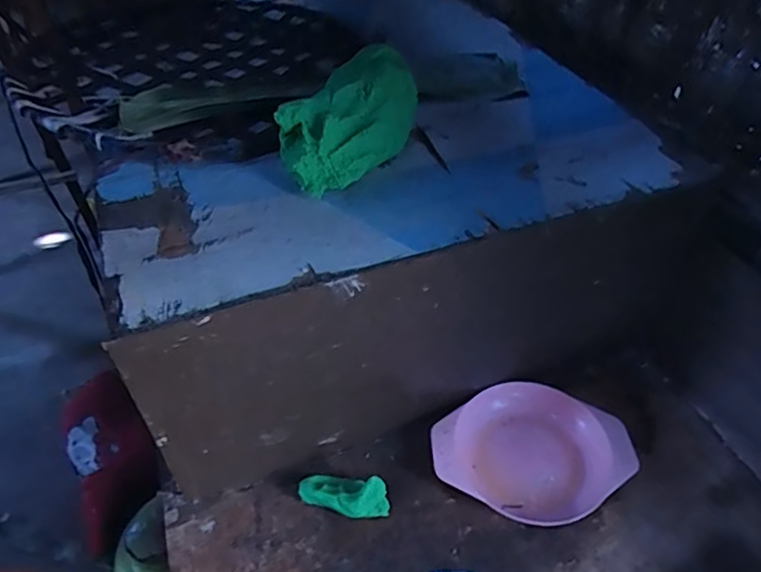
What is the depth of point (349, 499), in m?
0.52
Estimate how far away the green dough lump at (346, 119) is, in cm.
50.1
